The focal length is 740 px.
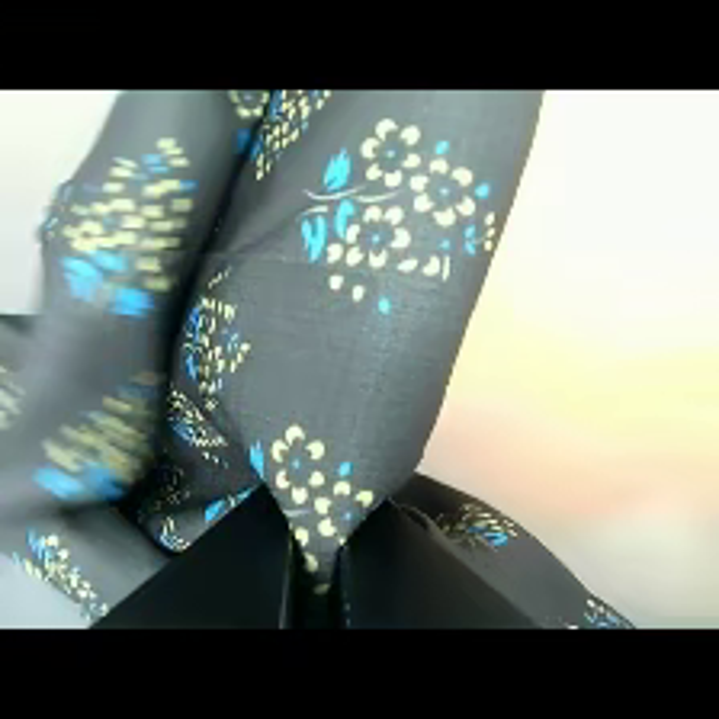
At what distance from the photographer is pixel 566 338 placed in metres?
0.234

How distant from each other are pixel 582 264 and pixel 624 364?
0.110ft

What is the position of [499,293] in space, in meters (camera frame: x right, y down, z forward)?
(0.061, -0.035, 0.242)

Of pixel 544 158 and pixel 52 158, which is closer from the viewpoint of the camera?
pixel 544 158

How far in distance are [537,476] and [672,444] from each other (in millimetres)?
42

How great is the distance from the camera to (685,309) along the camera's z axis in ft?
0.712

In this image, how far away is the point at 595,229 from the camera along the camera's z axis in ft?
0.736

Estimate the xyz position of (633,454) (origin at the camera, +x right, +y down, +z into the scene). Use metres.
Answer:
(0.101, 0.017, 0.232)

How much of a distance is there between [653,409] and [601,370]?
0.74 inches

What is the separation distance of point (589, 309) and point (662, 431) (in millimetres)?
44

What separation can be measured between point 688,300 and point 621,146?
0.049 metres

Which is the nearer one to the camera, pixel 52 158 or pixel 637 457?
pixel 637 457

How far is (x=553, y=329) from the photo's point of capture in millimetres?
236

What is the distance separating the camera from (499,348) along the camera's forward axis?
24.5cm

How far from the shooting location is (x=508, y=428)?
248 mm

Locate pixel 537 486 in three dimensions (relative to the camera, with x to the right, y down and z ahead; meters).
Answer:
(0.076, 0.029, 0.247)

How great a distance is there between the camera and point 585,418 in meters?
0.236

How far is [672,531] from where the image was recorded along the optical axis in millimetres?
233

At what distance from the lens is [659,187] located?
21.4cm
